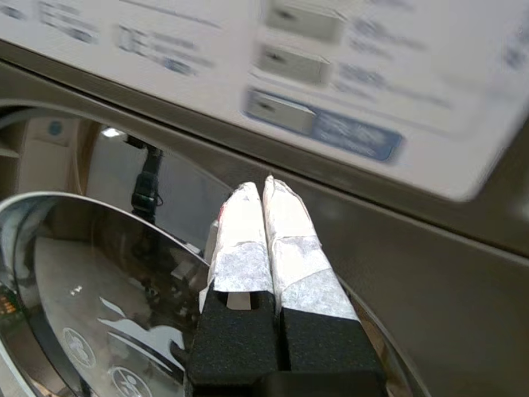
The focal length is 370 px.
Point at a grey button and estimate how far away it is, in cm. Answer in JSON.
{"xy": [281, 112], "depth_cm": 15.9}
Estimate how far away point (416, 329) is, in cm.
17.2
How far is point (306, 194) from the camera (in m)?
0.171
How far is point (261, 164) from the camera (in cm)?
17.6
